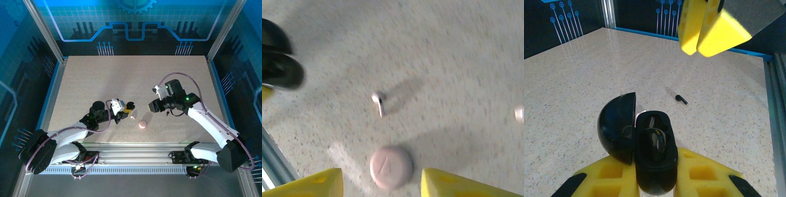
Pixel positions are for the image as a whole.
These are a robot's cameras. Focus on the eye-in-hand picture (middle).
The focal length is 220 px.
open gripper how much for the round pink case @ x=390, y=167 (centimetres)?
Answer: The breadth of the round pink case @ x=390, y=167 is about 5.0 centimeters.
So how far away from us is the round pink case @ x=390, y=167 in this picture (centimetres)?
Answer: The depth of the round pink case @ x=390, y=167 is 24.8 centimeters.
